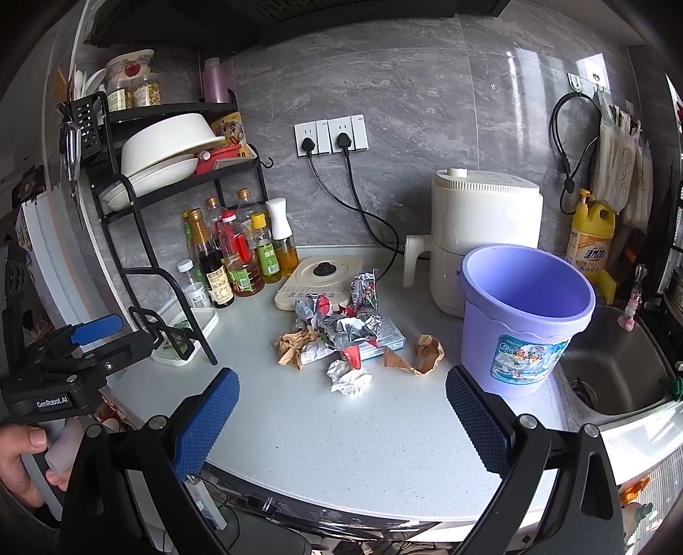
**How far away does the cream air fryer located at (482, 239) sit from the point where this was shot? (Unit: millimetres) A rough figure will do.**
366

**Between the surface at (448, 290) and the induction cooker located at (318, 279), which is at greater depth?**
induction cooker located at (318, 279)

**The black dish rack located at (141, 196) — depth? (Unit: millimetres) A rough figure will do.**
299

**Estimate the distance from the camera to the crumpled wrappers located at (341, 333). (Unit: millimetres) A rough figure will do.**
341

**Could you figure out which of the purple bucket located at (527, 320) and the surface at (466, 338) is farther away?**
surface at (466, 338)

